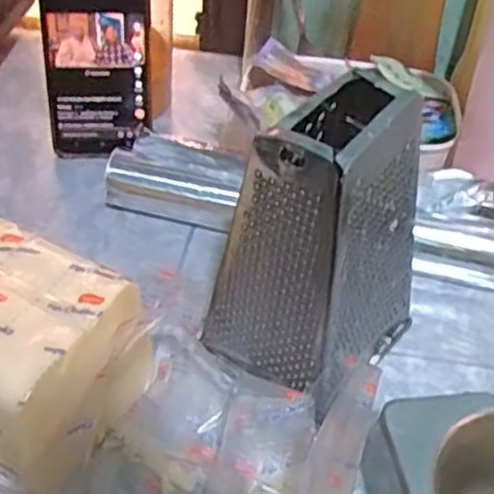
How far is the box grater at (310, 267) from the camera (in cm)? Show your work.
Opposite edges: (408, 92), (316, 423)
True size ≈ 18.0 cm
Size in the image = √((408 − 316)² + (423 − 92)²) = 344 px
Focal length ≈ 710 px
Depth = focal length × true size / size in the image = 710 × 18.0 / 344 = 37.2 cm
